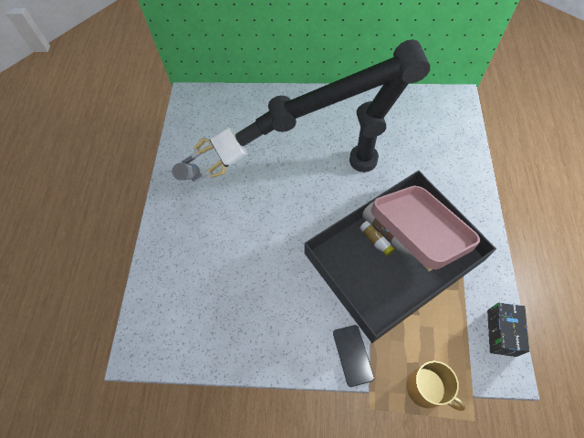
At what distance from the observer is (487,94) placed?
2306 millimetres

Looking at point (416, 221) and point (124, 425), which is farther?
point (124, 425)

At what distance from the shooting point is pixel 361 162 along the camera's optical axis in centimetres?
129.7

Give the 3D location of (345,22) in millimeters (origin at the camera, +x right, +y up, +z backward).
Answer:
(159, 587, -1275)

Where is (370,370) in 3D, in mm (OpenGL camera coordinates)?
(193, -370, -1047)

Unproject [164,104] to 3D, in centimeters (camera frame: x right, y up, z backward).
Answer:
(-70.3, 63.3, -236.2)

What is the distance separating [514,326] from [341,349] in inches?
16.36

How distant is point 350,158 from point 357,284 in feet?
1.294

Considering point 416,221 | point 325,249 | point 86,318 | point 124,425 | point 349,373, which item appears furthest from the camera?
point 86,318

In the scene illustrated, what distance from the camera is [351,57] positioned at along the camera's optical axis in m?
1.389

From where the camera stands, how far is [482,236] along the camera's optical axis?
1129 mm

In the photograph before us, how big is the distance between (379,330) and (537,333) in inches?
39.62

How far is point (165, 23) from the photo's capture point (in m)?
1.307

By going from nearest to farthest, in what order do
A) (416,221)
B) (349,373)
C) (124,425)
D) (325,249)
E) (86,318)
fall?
(349,373)
(416,221)
(325,249)
(124,425)
(86,318)

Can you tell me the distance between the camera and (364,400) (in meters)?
1.636

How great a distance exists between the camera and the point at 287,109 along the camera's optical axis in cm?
112.9

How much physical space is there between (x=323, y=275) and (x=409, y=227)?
256 mm

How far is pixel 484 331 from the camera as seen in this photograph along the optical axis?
1.089 meters

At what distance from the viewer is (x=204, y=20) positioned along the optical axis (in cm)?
129.2

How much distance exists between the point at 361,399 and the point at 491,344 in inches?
28.65

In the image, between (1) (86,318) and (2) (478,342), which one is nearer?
(2) (478,342)

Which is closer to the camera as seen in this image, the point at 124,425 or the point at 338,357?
the point at 338,357

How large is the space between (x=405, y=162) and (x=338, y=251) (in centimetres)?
37.1
